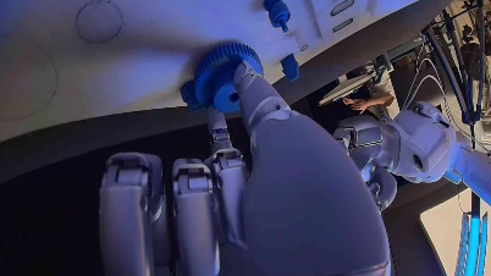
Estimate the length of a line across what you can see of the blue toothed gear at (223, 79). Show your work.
Physical span ≈ 5.8 cm
Edge pixels: (205, 107), (246, 45)
Span in the image = √((246 - 205)² + (107 - 45)²) = 74 px
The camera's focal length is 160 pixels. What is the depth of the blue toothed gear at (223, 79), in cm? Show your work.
Depth = focal length · physical span / span in the image = 160 · 5.8 / 74 = 12.5 cm
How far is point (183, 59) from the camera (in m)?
0.11
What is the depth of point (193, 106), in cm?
15.0
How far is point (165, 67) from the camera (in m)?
0.11
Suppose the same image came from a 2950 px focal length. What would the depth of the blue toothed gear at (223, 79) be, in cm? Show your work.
Depth = focal length · physical span / span in the image = 2950 · 5.8 / 74 = 231.2 cm
